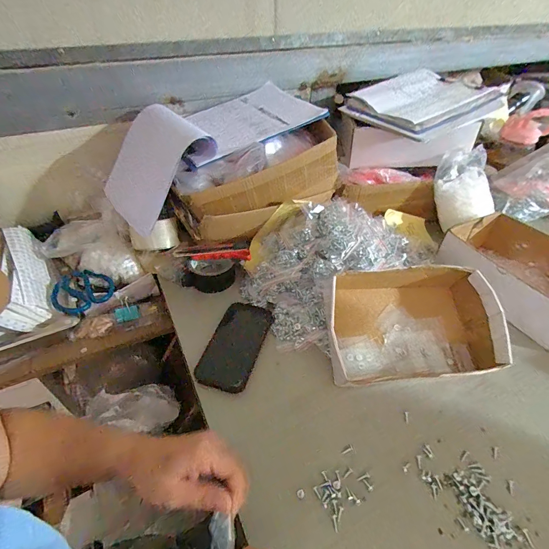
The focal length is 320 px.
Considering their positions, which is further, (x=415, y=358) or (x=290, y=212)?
(x=290, y=212)

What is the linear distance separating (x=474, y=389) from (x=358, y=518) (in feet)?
0.860

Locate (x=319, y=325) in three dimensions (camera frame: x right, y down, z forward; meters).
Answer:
(0.077, 0.087, 0.538)

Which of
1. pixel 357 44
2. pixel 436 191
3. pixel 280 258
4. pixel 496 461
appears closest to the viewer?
pixel 496 461

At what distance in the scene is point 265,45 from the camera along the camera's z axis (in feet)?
2.488

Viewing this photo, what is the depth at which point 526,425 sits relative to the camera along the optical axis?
444mm

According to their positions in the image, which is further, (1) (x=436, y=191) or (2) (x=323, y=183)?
(1) (x=436, y=191)

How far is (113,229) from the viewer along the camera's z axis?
70.7cm

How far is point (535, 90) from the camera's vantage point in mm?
1376

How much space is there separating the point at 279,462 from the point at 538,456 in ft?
1.119

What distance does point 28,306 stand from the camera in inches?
22.20

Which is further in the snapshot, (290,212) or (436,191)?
(436,191)

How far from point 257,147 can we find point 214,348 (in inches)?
14.80

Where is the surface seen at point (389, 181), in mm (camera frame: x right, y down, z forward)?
(263, -214, 726)

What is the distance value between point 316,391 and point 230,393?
127 millimetres

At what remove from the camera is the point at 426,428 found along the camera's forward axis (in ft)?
1.420

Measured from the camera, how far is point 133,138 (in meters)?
0.705

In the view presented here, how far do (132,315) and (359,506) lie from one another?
518 millimetres

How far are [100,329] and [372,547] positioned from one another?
1.849 ft

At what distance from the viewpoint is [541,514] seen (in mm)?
366

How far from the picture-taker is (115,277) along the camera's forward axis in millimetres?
662

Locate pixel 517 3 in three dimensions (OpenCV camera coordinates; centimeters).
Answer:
(76.7, -85.4, 99.9)

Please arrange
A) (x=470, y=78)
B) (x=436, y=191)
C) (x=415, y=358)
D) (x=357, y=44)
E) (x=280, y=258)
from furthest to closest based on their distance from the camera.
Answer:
(x=470, y=78) → (x=357, y=44) → (x=436, y=191) → (x=280, y=258) → (x=415, y=358)
